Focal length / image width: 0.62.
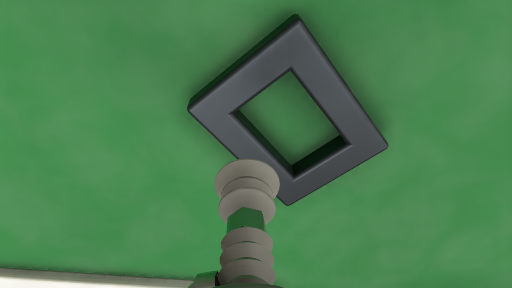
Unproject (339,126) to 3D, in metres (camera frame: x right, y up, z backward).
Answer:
(0.049, 0.010, -0.190)

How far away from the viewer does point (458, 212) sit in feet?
0.83

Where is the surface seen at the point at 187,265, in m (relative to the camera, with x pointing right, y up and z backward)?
(-0.060, -0.106, -0.282)

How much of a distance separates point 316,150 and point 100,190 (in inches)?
6.16

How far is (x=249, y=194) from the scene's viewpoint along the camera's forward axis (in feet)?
0.35

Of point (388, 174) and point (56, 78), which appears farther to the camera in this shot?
point (388, 174)

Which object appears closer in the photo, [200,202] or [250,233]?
[250,233]

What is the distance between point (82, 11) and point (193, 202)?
0.14 meters

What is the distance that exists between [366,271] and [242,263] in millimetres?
246

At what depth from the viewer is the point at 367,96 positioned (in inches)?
7.79

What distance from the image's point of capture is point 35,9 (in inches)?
6.56

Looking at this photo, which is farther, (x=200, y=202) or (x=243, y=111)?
(x=200, y=202)

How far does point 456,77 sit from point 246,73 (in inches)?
4.98

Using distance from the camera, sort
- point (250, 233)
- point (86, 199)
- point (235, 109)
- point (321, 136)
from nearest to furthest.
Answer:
point (250, 233)
point (235, 109)
point (321, 136)
point (86, 199)

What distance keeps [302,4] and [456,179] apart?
0.561ft

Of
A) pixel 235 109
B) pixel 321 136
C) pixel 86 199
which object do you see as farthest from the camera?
pixel 86 199

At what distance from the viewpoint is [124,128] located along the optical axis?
206 millimetres

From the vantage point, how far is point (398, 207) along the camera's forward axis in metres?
0.25

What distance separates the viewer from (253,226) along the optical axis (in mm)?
99

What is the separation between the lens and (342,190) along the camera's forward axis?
0.24 meters

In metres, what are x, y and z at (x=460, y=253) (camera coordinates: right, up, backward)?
(0.178, -0.096, -0.282)

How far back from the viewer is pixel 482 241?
274 mm

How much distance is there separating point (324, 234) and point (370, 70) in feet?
0.46
